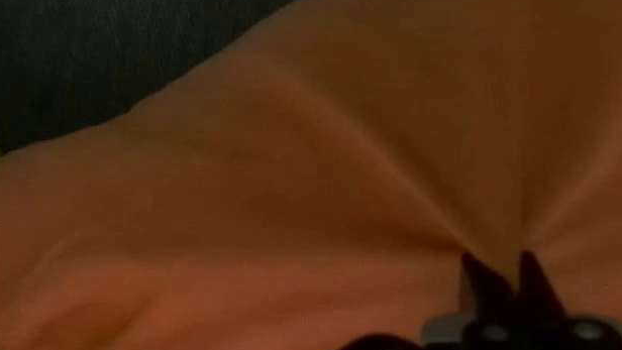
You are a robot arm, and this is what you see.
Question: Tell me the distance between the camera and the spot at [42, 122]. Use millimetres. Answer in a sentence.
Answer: It's 438 mm away.

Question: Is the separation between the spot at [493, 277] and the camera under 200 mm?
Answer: Yes.

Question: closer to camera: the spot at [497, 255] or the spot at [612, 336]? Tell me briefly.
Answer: The spot at [612, 336].

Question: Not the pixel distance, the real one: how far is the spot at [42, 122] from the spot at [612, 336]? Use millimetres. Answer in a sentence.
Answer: I get 380 mm.

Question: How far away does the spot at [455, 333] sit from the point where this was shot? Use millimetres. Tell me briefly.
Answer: Somewhere near 136 mm.

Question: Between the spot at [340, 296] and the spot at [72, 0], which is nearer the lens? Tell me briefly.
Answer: The spot at [340, 296].

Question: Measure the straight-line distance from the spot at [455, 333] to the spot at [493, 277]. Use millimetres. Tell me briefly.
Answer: Around 20 mm, point to point.

